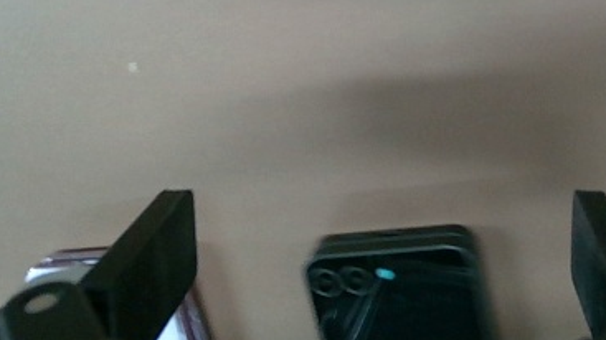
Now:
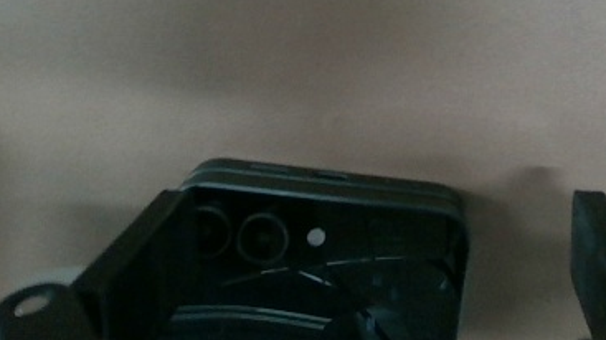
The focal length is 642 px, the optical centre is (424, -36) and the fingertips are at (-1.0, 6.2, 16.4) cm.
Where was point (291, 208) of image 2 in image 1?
[368, 262]
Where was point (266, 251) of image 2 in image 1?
[361, 287]
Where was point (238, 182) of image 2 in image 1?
[337, 251]
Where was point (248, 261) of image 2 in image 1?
[353, 294]
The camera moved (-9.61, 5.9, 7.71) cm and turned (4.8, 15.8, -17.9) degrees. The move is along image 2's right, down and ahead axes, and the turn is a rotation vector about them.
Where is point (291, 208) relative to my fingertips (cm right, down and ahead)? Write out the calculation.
In image 1: (368, 262)
Lens distortion: small
Without the rotation = (368, 262) rotated by (-4.8, -15.8, 17.9) degrees = (62, 294)
Shift in x = 62 − 291 = -229 px
Pixels from centre = 62 − 424 = -362 px
Depth = (focal length × move right − pixels from centre × move ahead) ÷ shift = (642 × (-9.61) − (-362) × 7.71) ÷ (-229) = (-6169.62 − (-2791.02)) ÷ (-229) = -3378.6 ÷ (-229) = 14.8 cm
Right of the camera = (x − centre x) × depth ÷ focal length = (291 − 424) × 14.8 ÷ 642 = -3.1 cm
Down from the camera = (y − centre y) × depth ÷ focal length = (208 − (-36)) × 14.8 ÷ 642 = 5.6 cm
Offset = (right, down, depth) − fingertips = (-3.1, 5.6, 14.8) − (-1.0, 6.2, 16.4) = (-2.1, -0.6, -1.6) cm
Between the fingers? maybe
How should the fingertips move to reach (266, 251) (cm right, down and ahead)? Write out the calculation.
In image 1: (361, 287)
Lens distortion: small
Without the rotation = (361, 287) rotated by (-4.8, -15.8, 17.9) degrees = (43, 321)
Shift in x = 43 − 266 = -223 px
Pixels from centre = 43 − 424 = -381 px
Depth = (focal length × move right − pixels from centre × move ahead) ÷ shift = (642 × (-9.61) − (-381) × 7.71) ÷ (-223) = (-6169.62 − (-2937.51)) ÷ (-223) = -3232.11 ÷ (-223) = 14.5 cm
Right of the camera = (x − centre x) × depth ÷ focal length = (266 − 424) × 14.5 ÷ 642 = -3.6 cm
Down from the camera = (y − centre y) × depth ÷ focal length = (251 − (-36)) × 14.5 ÷ 642 = 6.5 cm
Offset = (right, down, depth) − fingertips = (-3.6, 6.5, 14.5) − (-1.0, 6.2, 16.4) = (-2.6, 0.3, -1.9) cm
Between the fingers? maybe
